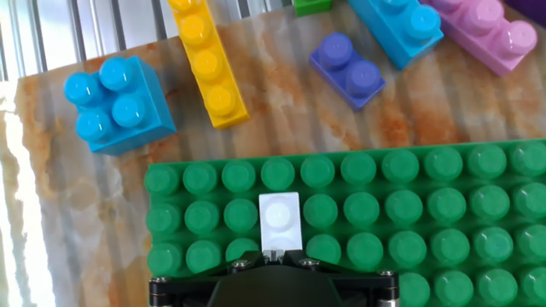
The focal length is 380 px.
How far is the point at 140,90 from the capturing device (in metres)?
0.315

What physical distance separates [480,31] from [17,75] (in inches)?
16.35

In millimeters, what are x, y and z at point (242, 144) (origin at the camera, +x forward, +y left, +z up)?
(345, 30, 13)

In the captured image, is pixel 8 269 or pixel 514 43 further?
pixel 8 269

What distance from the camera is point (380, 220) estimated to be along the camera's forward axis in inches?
12.00

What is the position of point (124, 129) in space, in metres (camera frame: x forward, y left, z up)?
(0.313, 0.123, 0.024)

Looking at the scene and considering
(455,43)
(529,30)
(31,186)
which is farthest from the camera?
(31,186)

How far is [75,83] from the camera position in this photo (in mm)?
302

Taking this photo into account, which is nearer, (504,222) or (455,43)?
(504,222)

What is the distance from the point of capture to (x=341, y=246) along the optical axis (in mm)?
307

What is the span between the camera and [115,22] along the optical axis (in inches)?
14.44

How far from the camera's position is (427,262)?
300mm

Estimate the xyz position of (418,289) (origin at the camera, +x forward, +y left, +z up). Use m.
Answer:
(0.290, -0.106, -0.098)

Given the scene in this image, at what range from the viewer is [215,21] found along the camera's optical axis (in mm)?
358

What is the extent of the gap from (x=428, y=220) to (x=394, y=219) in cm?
2.9

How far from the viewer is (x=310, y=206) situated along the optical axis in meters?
0.302

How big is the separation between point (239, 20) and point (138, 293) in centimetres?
26.2

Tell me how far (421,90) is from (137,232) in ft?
0.918

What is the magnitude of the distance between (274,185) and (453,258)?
144 millimetres

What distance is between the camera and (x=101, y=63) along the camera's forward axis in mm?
362

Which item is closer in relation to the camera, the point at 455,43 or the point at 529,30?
the point at 529,30

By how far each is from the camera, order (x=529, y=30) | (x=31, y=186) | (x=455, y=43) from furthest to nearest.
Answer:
(x=31, y=186) > (x=455, y=43) > (x=529, y=30)

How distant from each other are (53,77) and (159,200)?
0.545 feet
